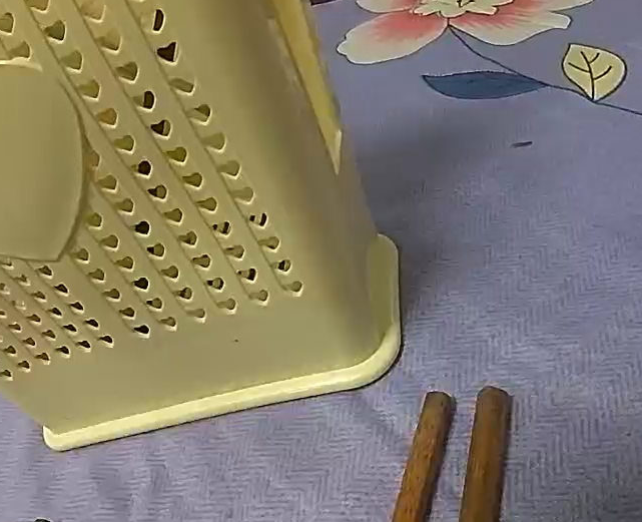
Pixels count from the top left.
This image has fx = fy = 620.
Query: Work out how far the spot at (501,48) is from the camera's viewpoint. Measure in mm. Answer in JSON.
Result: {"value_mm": 302}
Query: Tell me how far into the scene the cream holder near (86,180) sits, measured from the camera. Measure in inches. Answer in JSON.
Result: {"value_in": 5.0}
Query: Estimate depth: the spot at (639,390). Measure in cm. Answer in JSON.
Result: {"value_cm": 13.2}
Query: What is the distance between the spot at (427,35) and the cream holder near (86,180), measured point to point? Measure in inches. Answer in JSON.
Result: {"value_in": 10.4}
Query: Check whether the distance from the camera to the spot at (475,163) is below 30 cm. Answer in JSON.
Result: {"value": true}
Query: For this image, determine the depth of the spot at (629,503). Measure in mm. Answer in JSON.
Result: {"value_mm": 112}
